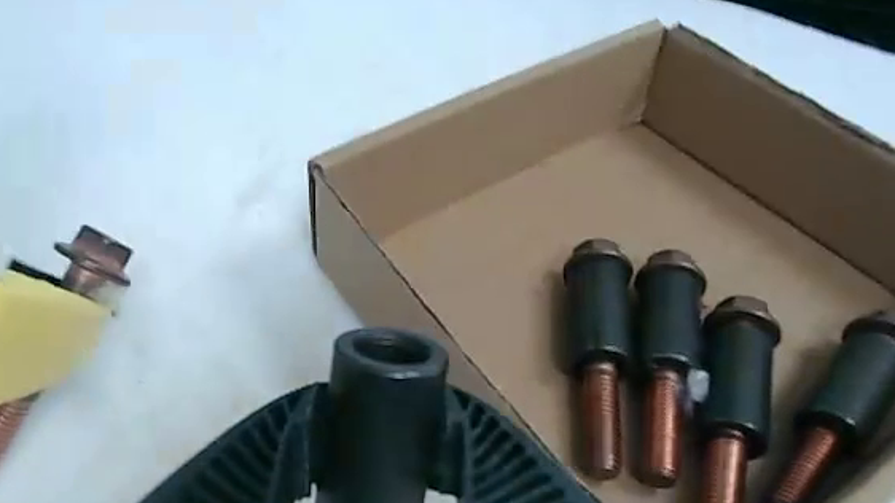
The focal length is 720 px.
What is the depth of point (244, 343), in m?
0.215
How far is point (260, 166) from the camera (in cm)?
26.3
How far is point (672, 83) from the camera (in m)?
0.264
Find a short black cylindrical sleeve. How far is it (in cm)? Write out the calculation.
Pixel: (383, 462)
Edge pixels: (312, 433), (435, 459)
Size in the image = √((435 - 312)² + (459 - 433)²) = 126 px
Real size ≈ 2.1 cm
Distance = focal length · real size / size in the image = 720 · 2.1 / 126 = 12.0 cm
